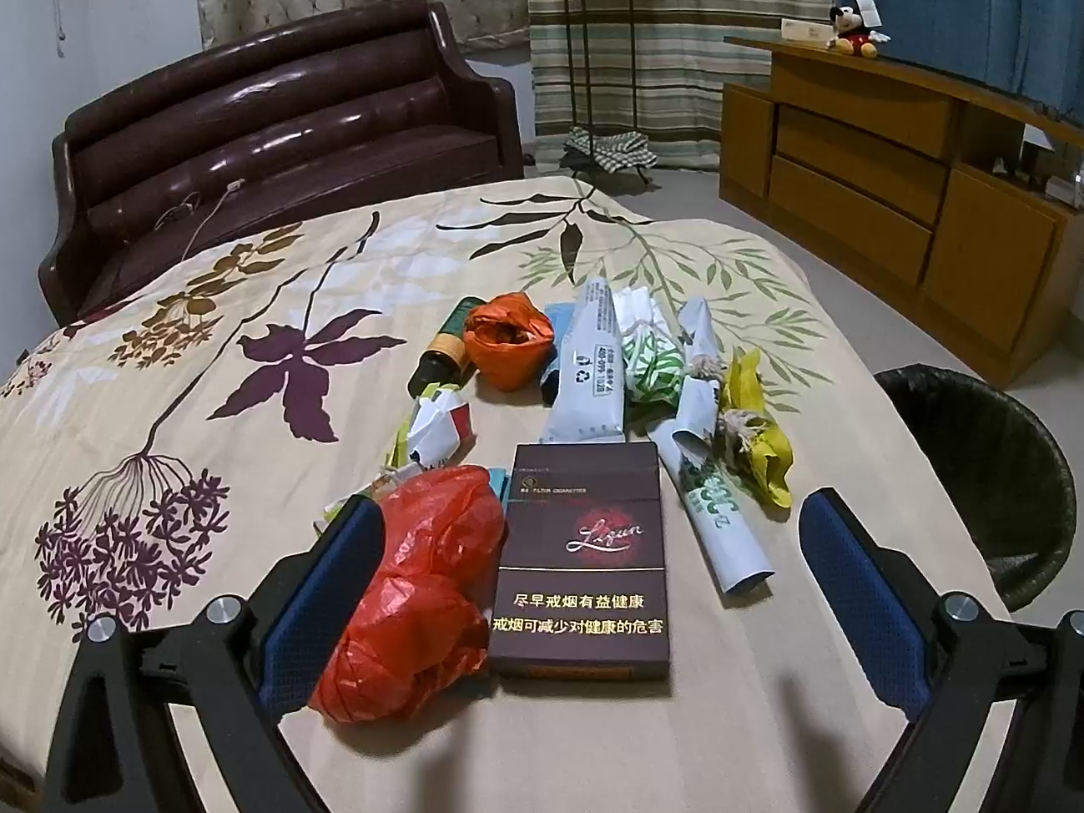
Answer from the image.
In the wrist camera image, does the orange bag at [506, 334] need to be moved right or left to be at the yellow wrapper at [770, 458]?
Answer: right
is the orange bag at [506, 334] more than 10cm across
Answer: no
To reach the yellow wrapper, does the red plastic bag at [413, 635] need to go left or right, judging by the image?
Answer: right
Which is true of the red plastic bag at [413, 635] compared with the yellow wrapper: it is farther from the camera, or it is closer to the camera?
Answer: closer
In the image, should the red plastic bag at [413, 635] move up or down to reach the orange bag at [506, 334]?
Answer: up
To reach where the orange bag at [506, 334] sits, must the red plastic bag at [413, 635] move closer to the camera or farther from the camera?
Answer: farther
